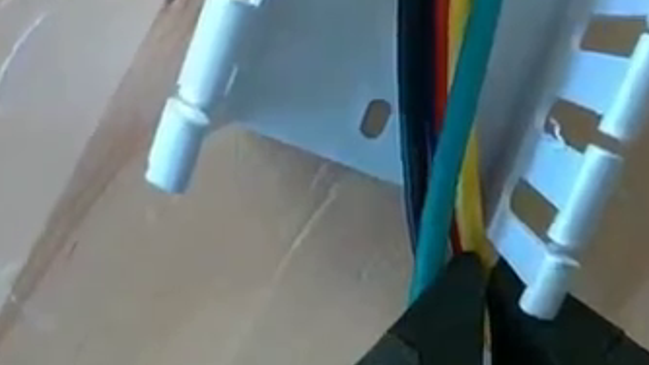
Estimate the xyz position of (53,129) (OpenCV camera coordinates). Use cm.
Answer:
(-5.0, -1.0, 12.6)

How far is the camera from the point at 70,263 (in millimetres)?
132

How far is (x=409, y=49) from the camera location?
10.2cm

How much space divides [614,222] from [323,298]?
6.1cm

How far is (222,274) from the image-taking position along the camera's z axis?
13.0cm

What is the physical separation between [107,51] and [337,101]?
43mm

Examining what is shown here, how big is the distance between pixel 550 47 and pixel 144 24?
7.5cm

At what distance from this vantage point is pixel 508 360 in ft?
0.275

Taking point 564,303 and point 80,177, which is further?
point 80,177

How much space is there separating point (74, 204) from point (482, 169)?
7.9 centimetres

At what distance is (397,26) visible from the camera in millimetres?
113

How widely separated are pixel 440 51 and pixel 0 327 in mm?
103

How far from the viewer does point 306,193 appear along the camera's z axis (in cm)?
12.4

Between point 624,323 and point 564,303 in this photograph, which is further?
point 624,323

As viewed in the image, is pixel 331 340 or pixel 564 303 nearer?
pixel 564 303

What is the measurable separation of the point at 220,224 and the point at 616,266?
0.265 ft

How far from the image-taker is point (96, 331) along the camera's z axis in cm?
13.5

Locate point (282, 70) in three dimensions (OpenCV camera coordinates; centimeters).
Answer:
(-0.7, -2.0, 11.6)

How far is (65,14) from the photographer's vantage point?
0.120 meters

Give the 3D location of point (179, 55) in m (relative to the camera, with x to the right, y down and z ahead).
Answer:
(-0.026, -0.023, 0.120)

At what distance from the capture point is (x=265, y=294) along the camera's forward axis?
130 mm
